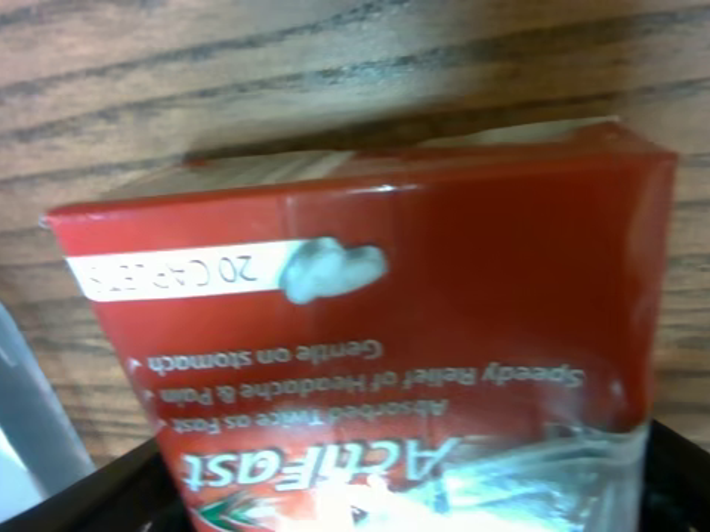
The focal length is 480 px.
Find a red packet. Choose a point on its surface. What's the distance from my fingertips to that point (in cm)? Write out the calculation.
Where the fingertips would meet: pixel (411, 440), depth ≈ 9.5 cm
Red packet: pixel (379, 325), depth ≈ 5.5 cm
Forward = object depth - fingertip depth = 5.5 - 9.5 = -4.0 cm
Right of the fingertips ≈ -0.4 cm
Down from the fingertips ≈ -2.8 cm
Straight-line distance = √(forward² + right² + down²) = √((-4.0)² + (-0.4)² + (-2.8)²) = 4.9 cm
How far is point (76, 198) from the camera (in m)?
0.088
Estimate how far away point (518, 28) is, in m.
0.067
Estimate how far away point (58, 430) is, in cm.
10.7
